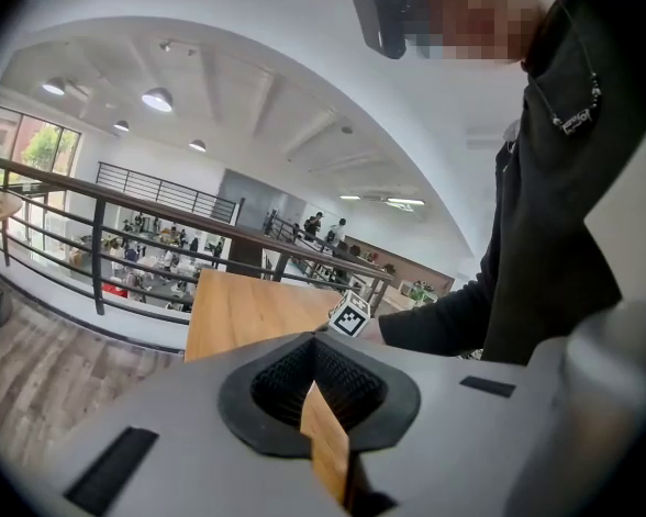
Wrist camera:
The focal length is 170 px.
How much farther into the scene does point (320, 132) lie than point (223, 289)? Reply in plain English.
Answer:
The distance from the camera to point (320, 132) minus the distance to point (223, 289) comes out to 7.5 ft.
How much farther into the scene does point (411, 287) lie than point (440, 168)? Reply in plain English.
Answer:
The distance from the camera to point (411, 287) minus the distance to point (440, 168) comes out to 9.1 ft.
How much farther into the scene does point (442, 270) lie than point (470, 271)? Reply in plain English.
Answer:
The distance from the camera to point (442, 270) minus the distance to point (470, 271) comes out to 2.0 ft.
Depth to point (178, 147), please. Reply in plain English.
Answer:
The estimated depth of point (178, 147) from the camera is 11.5 ft.
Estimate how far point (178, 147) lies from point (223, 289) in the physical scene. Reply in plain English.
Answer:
Taking depth into account, point (223, 289) and point (178, 147) are 19.7 ft apart.
